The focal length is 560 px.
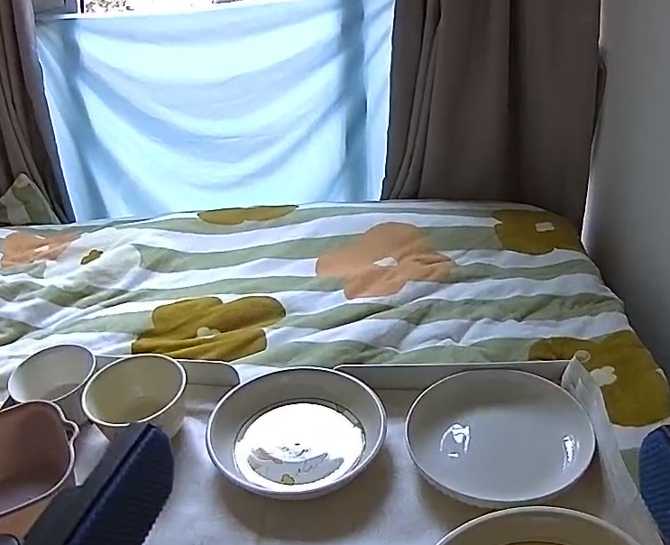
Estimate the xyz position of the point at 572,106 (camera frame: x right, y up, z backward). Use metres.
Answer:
(0.595, 0.428, -1.274)

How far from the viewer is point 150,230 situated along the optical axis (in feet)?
4.37

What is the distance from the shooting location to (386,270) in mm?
1145

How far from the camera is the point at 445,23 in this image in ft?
4.06

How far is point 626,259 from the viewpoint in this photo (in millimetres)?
1154

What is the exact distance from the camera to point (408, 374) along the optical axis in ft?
1.84

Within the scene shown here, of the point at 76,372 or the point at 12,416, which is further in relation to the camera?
the point at 76,372

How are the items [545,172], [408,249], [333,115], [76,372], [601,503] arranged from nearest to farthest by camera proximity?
[601,503] → [76,372] → [408,249] → [545,172] → [333,115]

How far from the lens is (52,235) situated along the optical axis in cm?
140.3

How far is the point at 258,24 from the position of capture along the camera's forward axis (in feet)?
4.87

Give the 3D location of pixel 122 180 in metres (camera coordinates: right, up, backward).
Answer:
(-0.691, 0.293, -1.681)

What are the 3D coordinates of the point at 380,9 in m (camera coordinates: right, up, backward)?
(0.111, 0.739, -1.433)

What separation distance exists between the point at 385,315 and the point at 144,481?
91.5 centimetres

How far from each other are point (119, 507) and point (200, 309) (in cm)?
98.8

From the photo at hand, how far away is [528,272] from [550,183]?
42.9 centimetres

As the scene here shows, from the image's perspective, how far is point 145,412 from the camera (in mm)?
565

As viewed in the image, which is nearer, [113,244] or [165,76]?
[113,244]

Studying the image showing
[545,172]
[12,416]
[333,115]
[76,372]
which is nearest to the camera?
[12,416]

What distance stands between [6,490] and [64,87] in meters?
1.44

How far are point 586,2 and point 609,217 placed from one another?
0.55 metres

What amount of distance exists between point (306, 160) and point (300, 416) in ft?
3.93

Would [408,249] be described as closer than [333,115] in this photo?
Yes

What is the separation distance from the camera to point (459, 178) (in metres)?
1.45
